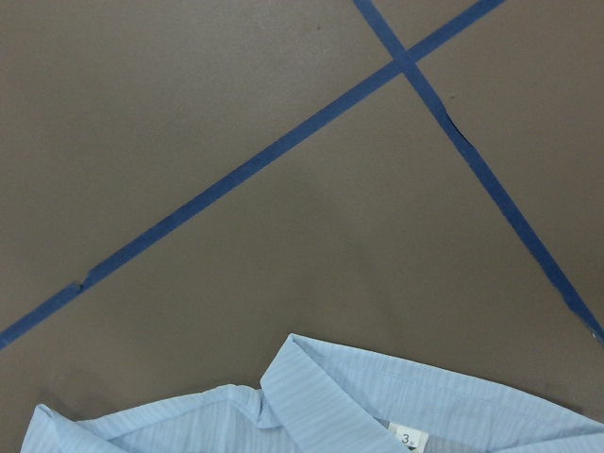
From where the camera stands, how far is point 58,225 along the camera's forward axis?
297 mm

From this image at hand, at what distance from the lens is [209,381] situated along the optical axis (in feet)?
0.942

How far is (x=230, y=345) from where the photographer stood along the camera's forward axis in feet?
0.943

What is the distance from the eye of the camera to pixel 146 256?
29.3cm

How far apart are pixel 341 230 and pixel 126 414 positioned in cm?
18.6

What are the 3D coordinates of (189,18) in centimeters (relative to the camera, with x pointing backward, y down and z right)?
(-29.9, -14.2, -7.8)

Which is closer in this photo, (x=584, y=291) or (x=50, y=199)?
(x=584, y=291)

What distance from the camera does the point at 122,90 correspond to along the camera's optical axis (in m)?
0.298

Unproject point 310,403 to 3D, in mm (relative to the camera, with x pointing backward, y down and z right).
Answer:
(-281, 115, 4)

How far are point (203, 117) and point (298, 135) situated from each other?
0.216ft

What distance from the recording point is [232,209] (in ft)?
0.954

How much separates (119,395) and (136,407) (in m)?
0.014

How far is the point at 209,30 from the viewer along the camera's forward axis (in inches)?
11.71

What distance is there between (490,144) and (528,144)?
25 mm

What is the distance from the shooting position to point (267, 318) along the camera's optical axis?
0.286m

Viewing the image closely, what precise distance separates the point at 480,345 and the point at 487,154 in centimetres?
12.3

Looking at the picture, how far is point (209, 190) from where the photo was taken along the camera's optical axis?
0.292 metres

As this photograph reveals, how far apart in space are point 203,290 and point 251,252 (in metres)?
0.041

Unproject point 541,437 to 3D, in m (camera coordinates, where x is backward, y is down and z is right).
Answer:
(-0.272, 0.133, 0.149)
